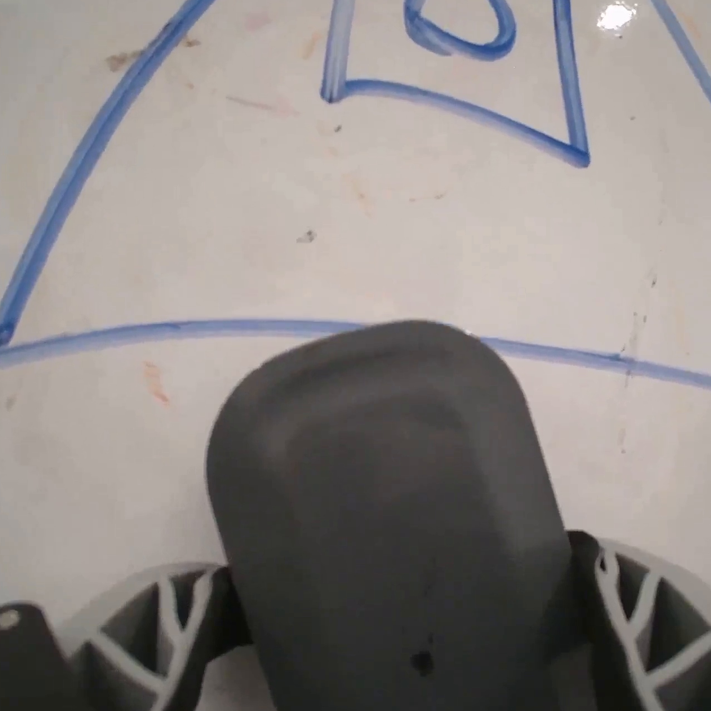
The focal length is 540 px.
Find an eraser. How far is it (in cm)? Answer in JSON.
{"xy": [384, 527], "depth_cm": 9.1}
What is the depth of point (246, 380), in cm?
9.4
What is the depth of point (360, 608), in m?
0.089
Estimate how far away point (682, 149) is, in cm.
12.8
